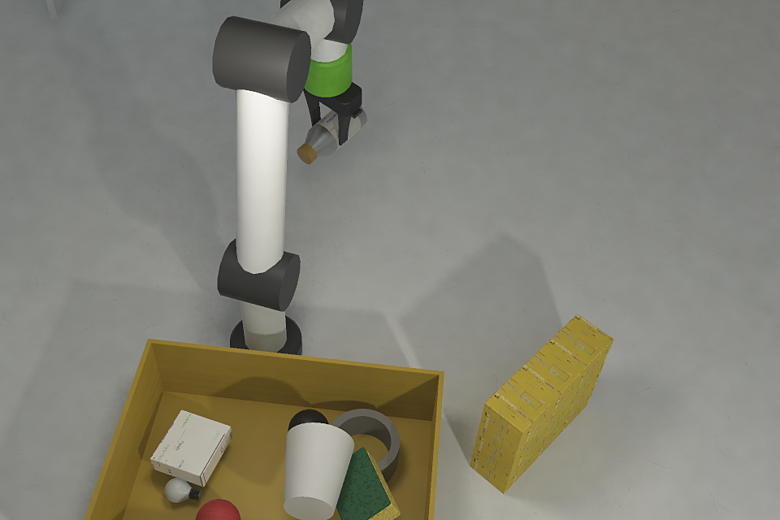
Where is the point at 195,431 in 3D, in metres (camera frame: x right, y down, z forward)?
(-0.259, 0.227, 1.161)

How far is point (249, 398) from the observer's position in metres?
1.249

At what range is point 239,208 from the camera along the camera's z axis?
109.4 centimetres

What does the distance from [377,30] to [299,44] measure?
0.961m

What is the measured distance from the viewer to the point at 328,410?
1.249 meters

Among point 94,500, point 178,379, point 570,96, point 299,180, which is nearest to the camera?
point 94,500

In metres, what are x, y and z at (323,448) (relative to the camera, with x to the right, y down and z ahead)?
(-0.079, 0.227, 1.049)

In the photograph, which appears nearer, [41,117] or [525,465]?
[525,465]

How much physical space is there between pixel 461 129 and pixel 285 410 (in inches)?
27.49

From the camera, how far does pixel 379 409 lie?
4.060 feet

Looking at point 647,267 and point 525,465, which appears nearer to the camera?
point 525,465

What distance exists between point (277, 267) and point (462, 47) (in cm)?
90.7

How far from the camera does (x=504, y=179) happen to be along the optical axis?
1.594 m

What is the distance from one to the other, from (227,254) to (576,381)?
1.586 feet

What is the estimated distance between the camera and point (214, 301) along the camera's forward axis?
1.375 metres

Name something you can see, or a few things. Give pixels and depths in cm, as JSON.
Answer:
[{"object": "bottle", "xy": [327, 136], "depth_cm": 132.3}, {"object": "cup", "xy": [315, 470], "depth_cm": 103.2}]

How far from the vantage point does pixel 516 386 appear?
1.101m

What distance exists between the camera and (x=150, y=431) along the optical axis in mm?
1212
